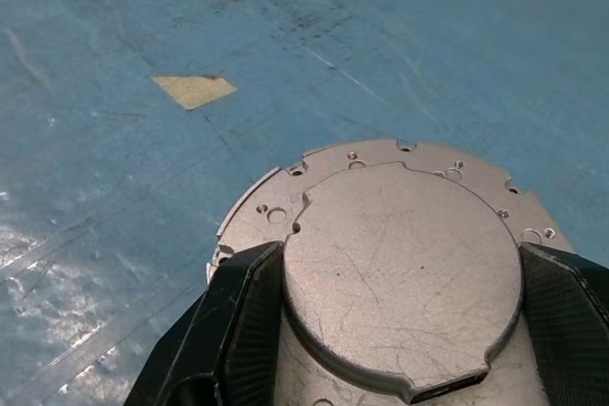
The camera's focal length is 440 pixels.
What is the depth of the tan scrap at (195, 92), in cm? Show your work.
Actual size ≈ 2.7 cm
Edges: (167, 92), (233, 92)
Size in pixels = 233 − 167 = 66 px
Depth = focal length × actual size ÷ size in pixels = 440 × 2.7 ÷ 66 = 18.0 cm
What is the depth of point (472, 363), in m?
0.08
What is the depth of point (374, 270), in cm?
9.4
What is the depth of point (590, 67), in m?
0.22
